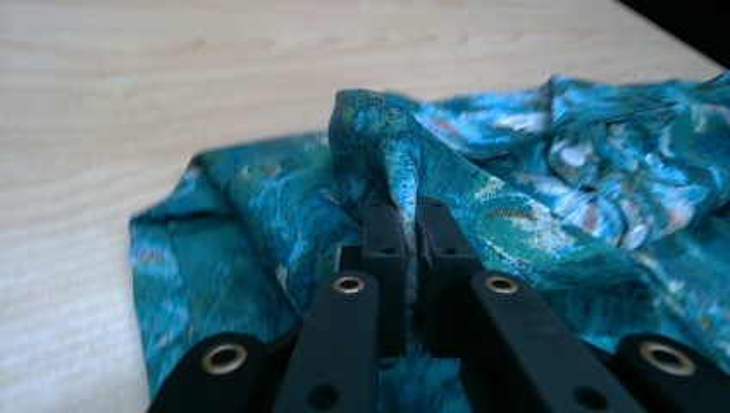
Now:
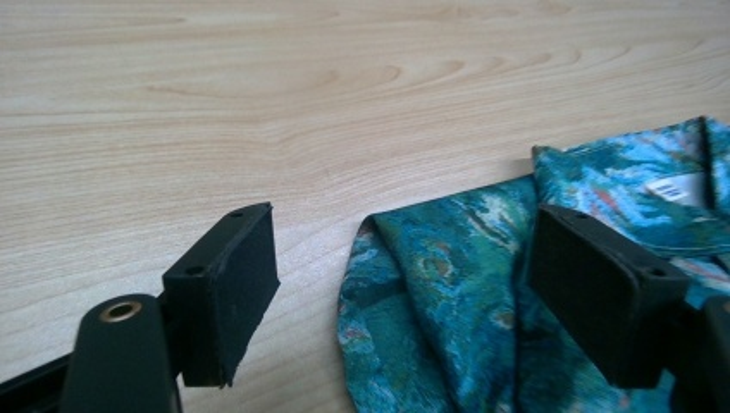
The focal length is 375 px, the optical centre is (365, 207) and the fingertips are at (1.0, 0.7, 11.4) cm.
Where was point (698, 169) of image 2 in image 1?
[543, 110]
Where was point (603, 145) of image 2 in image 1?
[459, 96]
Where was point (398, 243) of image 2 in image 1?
[221, 164]
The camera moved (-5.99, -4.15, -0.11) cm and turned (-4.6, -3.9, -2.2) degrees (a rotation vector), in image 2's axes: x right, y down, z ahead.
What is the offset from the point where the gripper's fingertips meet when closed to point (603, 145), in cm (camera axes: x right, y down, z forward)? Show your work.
Same point in image 1: (459, 96)
Lens distortion: small
With the camera's turn undone = (459, 96) rotated by (4.6, 3.9, 2.2) degrees = (495, 64)
Disparity in x = 495 - 603 = -108 px
Pixels from centre = 495 - 365 = 130 px
Depth = (focal length × move right - pixels from centre × move ahead) / disparity = (375 × (-5.99) - 130 × (-0.11)) / (-108) = (-2246.25 - (-14.3)) / (-108) = -2231.95 / (-108) = 20.7 cm
Right of the camera ≈ 13.3 cm
Down from the camera ≈ -3.5 cm
From the fingertips = (right, down, depth) - fingertips = (13.3, -3.5, 20.7) - (1.0, 0.7, 11.4) = (12.3, -4.2, 9.3) cm
If I closed now, would that point be between the fingertips? no
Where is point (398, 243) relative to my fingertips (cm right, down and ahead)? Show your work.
Same point in image 1: (221, 164)
Lens distortion: small
With the camera's turn undone = (221, 164) rotated by (4.6, 3.9, 2.2) degrees = (250, 130)
Disparity in x = 250 - 398 = -148 px
Pixels from centre = 250 - 365 = -115 px
Depth = (focal length × move right - pixels from centre × move ahead) / disparity = (375 × (-5.99) - (-115) × (-0.11)) / (-148) = (-2246.25 - 12.65) / (-148) = -2258.9 / (-148) = 15.3 cm
Right of the camera = (x - centre x) × depth / focal length = (398 - 365) × 15.3 / 375 = 1.3 cm
Down from the camera = (y - centre y) × depth / focal length = (243 - 207) × 15.3 / 375 = 1.5 cm
From the fingertips = (right, down, depth) - fingertips = (1.3, 1.5, 15.3) - (1.0, 0.7, 11.4) = (0.3, 0.8, 3.9) cm
If I closed now, would that point be between the fingertips? no
